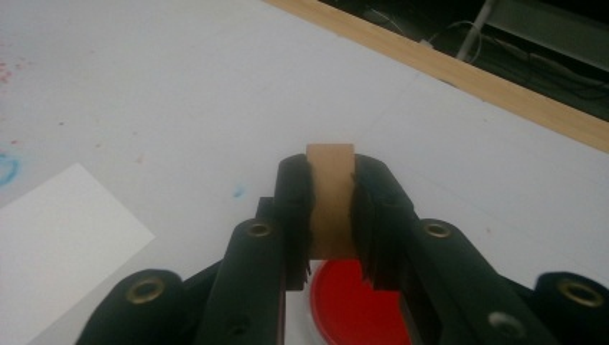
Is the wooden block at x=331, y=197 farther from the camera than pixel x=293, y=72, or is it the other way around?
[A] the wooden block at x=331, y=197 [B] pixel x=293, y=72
[B] pixel x=293, y=72

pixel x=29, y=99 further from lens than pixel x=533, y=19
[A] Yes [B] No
[B] No

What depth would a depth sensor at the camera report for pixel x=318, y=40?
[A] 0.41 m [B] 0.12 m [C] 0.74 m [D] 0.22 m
[A] 0.41 m

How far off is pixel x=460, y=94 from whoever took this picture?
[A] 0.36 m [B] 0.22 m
[A] 0.36 m

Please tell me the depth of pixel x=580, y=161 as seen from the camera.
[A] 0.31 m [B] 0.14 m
[A] 0.31 m

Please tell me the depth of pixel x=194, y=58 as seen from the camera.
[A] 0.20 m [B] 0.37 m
[B] 0.37 m

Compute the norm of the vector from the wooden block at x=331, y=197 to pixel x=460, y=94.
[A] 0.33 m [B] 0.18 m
[A] 0.33 m

